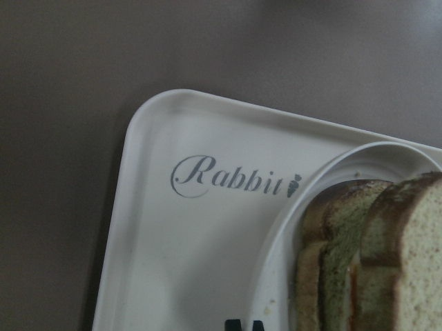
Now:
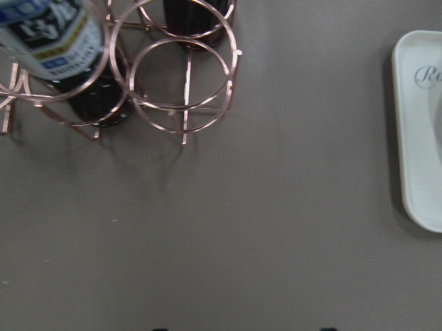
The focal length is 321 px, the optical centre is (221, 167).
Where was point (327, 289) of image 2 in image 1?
out of view
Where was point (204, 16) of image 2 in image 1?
out of view
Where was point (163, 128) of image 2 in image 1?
out of view
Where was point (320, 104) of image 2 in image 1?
out of view
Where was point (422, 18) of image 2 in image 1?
[214, 67]
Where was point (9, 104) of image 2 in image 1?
out of view
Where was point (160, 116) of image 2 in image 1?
out of view
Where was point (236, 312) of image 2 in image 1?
out of view
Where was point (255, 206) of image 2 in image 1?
out of view
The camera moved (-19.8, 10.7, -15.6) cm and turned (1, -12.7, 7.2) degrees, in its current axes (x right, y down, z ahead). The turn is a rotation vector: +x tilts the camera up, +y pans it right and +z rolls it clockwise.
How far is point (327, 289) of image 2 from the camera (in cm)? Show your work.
In image 1: out of view, so can't triangulate
Depth by eye ≈ 31.5 cm
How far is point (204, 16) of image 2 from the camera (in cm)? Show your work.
In image 1: out of view, so can't triangulate
Depth by eye ≈ 30.7 cm
